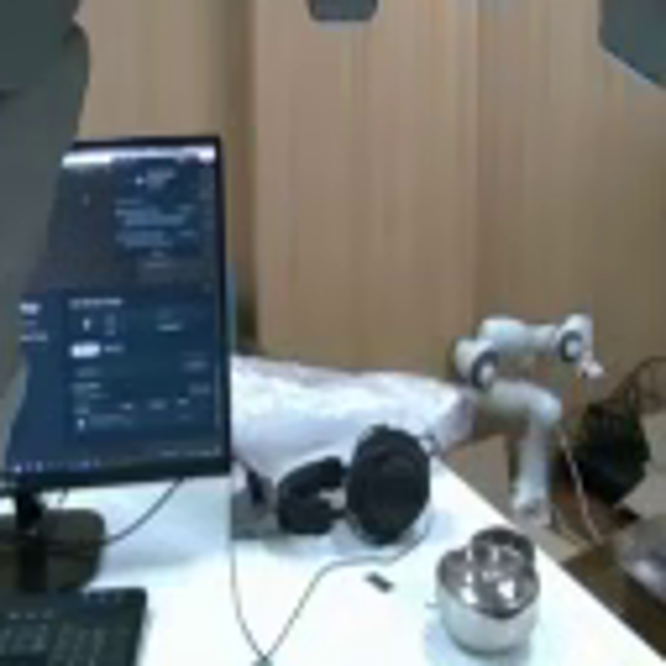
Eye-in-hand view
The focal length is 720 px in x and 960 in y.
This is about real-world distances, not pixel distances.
(1) How far are pixel <359, 343> and pixel <427, 411> from each other? Tell me briefly.
Solution: About 1.44 m.
(2) Given 0.5 m, is pixel <186, 238> nearer the camera than that? Write 1 for yes and 0 for no.
Solution: 0
(3) Estimate the distance that separates pixel <401, 280> and pixel <374, 610>. Tell me briefly.
Solution: 1.79 m or so.
(4) Depth reading at pixel <359, 343>? Tell me briefly.
Solution: Around 2.56 m.
(5) From where this photo was taken, how far away is pixel <658, 102>? Answer in a sentence.
Solution: It's 3.27 m away.
(6) How far into the scene is pixel <406, 70>, counting from the camera? Tell me briefly.
Solution: About 2.50 m from the camera.
